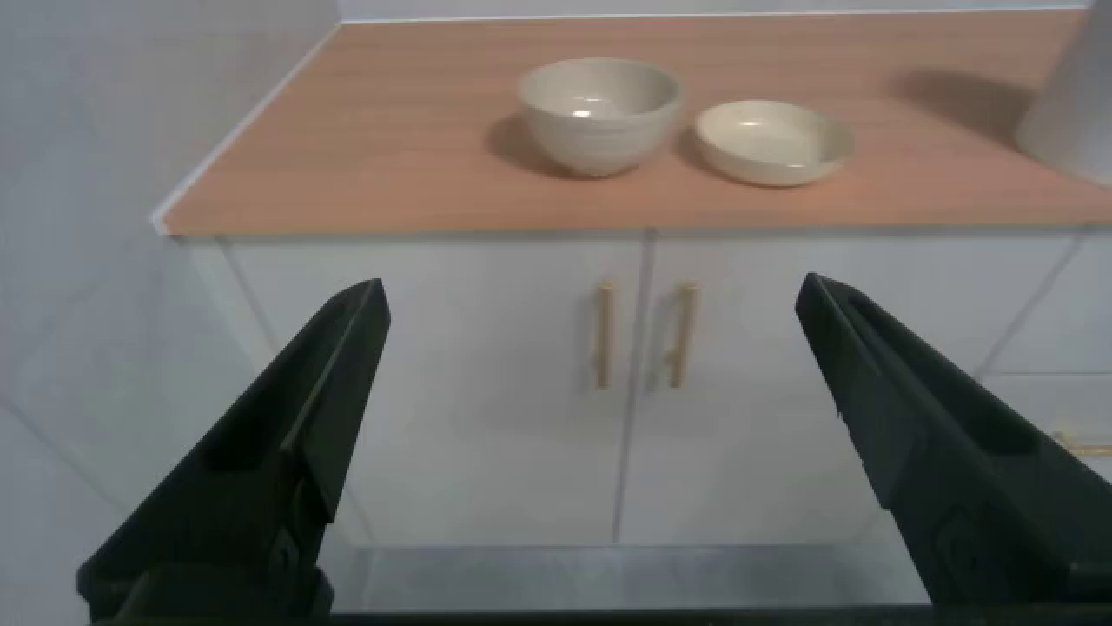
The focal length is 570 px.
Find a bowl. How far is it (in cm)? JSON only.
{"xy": [600, 103], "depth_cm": 54.7}
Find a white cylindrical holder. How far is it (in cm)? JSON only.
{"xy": [1064, 136], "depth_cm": 49.6}
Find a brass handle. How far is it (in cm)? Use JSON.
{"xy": [688, 289], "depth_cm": 53.1}
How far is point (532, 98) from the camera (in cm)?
49.9
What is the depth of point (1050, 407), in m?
0.685
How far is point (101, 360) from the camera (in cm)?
42.7
